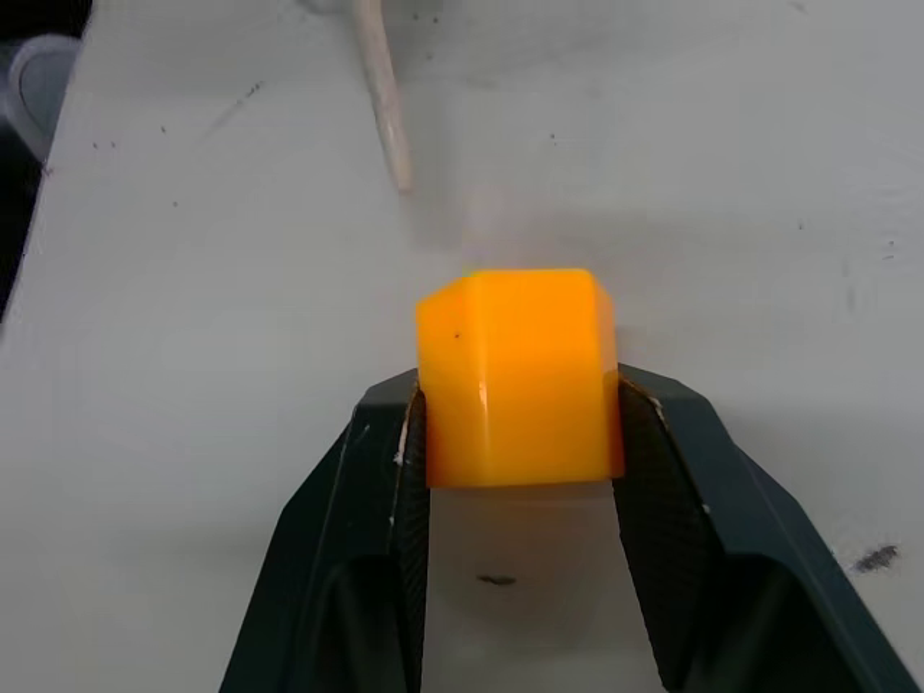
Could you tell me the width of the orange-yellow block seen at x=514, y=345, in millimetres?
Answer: 30 mm
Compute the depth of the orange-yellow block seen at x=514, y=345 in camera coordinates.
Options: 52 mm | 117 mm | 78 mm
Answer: 78 mm
